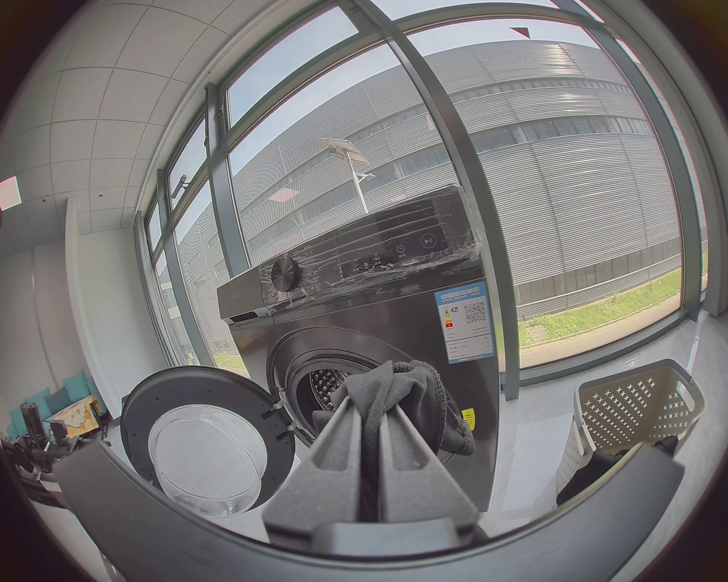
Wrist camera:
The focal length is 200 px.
Q: Can you measure the surface at (235, 258) to the surface at (194, 312)?
A: about 1.457 m
Q: Can you measure the surface at (323, 203) to the surface at (458, 390)?
A: about 1.053 m
Q: Can you measure the surface at (378, 130) to the surface at (311, 311)?
A: about 0.989 m
Q: Could you estimate how far the surface at (542, 229) is from the camera?
A: about 0.655 m
Q: Depth check: which is nearer the camera, the surface at (194, 312) or the surface at (311, 311)?
A: the surface at (311, 311)
Q: Which is nearer to us in this shot, the surface at (235, 258) or the surface at (458, 390)?
A: the surface at (458, 390)
Q: Depth to the surface at (378, 130), please.
A: about 0.826 m
Q: Tell me how far into the scene the surface at (323, 203) sits, measured from the camera.
A: about 1.019 m
